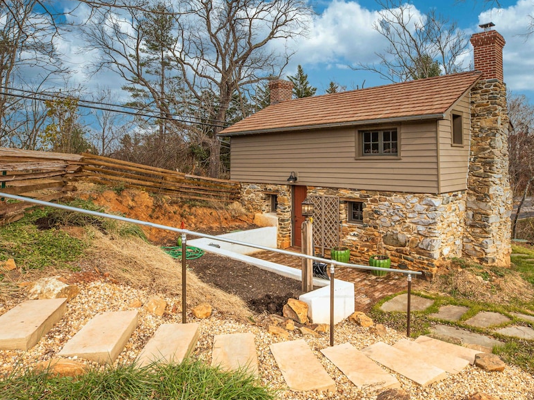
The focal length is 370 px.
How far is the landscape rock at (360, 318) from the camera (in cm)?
573.8
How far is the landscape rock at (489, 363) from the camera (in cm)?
392.6
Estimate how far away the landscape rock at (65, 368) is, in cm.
244.7
